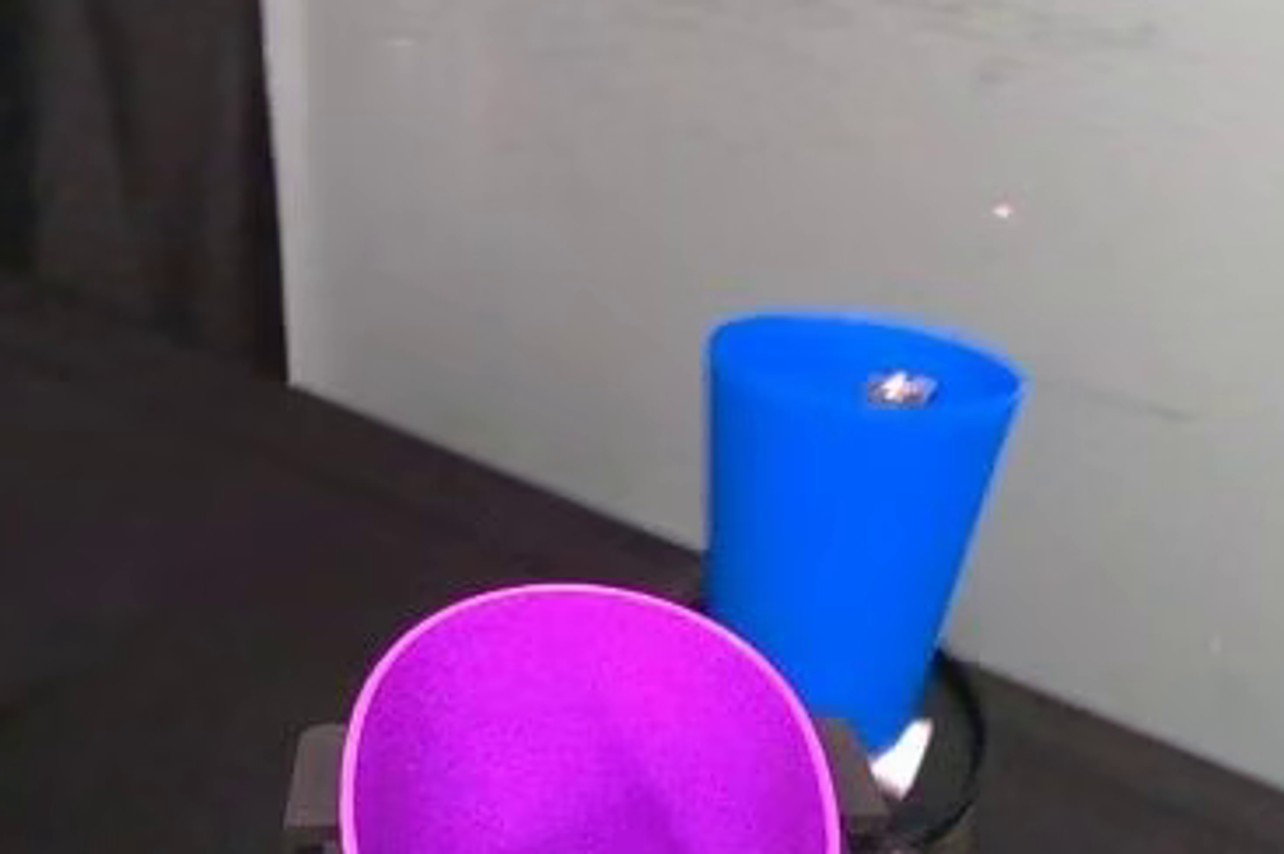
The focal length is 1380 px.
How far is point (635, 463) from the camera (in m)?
0.933
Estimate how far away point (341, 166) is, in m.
1.002
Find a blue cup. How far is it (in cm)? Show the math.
Location: (855, 502)
Edges: (709, 506), (959, 574)
Size in the image = √((959 − 709)² + (574 − 506)²) = 259 px
Actual size ≈ 5.0 cm
Depth = focal length × actual size ÷ size in the image = 1380 × 5.0 ÷ 259 = 26.6 cm
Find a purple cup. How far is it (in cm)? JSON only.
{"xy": [586, 834], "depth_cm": 17.1}
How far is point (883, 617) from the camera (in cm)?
26.8
